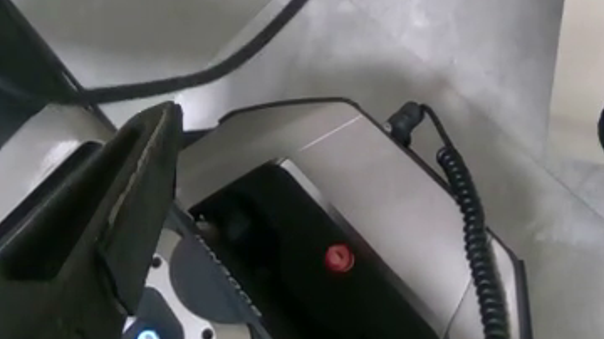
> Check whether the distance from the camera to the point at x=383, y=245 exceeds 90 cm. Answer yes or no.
No.
